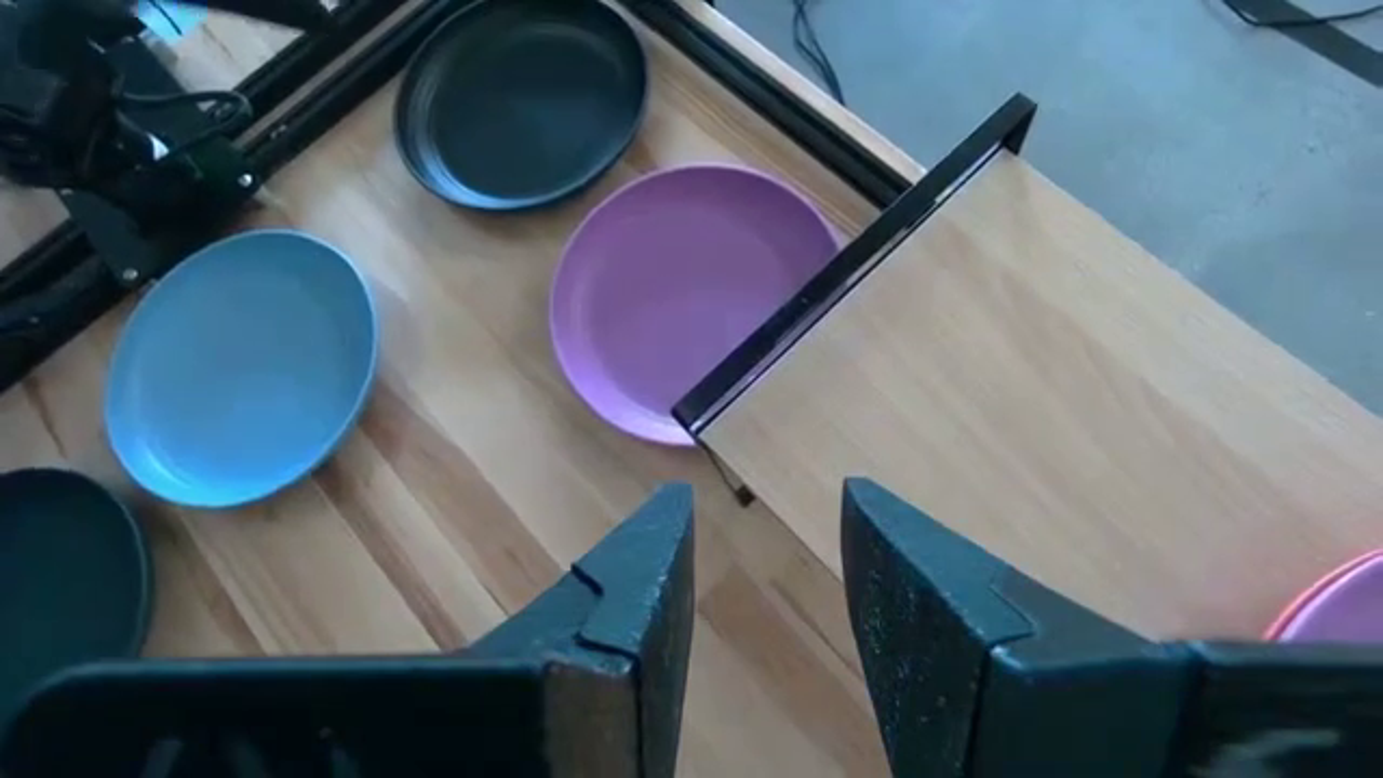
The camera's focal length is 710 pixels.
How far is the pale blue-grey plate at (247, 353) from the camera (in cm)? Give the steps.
Physical size ≈ 19.7 cm
Edges: (134, 478), (349, 262)
Size in the image = √((349 - 134)² + (478 - 262)²) = 305 px
Depth = focal length × physical size / size in the image = 710 × 19.7 / 305 = 45.9 cm
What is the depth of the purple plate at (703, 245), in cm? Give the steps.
Physical size ≈ 19.2 cm
Edges: (586, 399), (757, 174)
Size in the image = √((757 - 586)² + (399 - 174)²) = 283 px
Depth = focal length × physical size / size in the image = 710 × 19.2 / 283 = 48.2 cm
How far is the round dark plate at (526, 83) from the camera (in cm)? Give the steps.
Physical size ≈ 18.9 cm
Edges: (398, 104), (642, 104)
Size in the image = 642 - 398 = 244 px
Depth = focal length × physical size / size in the image = 710 × 18.9 / 244 = 55.0 cm
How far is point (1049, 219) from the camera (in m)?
0.316
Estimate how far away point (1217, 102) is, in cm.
143.8
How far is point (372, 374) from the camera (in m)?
0.468
